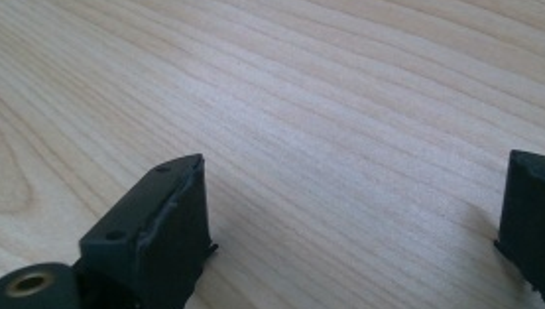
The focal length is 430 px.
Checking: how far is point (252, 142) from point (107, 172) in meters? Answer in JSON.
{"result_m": 0.039}
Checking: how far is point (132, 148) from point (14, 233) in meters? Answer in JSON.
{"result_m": 0.034}
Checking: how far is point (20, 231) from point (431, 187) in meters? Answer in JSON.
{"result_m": 0.104}
